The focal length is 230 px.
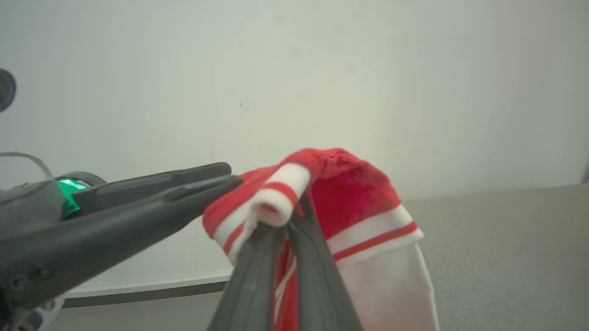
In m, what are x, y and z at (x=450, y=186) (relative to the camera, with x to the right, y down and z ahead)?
(0.528, 0.073, 0.748)

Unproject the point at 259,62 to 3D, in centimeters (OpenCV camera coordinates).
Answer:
(-7.8, -24.0, 52.7)

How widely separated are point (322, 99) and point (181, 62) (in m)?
0.342

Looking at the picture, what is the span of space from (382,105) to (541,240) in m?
0.424

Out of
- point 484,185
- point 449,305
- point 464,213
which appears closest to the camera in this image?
point 449,305

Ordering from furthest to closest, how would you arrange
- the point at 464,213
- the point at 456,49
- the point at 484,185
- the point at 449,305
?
the point at 484,185, the point at 456,49, the point at 464,213, the point at 449,305

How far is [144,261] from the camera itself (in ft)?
2.118

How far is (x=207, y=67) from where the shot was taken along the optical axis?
51.1 centimetres

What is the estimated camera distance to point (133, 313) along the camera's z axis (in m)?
0.610

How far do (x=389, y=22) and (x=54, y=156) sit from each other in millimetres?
859

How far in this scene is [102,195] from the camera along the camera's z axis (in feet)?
0.410

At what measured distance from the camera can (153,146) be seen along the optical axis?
54.6cm

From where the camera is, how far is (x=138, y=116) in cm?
51.7

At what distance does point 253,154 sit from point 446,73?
572 millimetres

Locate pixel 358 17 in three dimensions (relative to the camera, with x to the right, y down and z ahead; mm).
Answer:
(155, -349, 526)

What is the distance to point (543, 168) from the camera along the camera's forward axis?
29.98 inches

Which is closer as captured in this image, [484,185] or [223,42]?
[223,42]

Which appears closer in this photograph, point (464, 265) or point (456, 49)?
point (464, 265)

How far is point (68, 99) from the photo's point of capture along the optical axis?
477 millimetres

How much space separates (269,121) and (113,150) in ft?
1.244

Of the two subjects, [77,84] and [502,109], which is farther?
[502,109]

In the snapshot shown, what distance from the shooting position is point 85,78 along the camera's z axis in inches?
18.55

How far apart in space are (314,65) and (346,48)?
0.090 meters
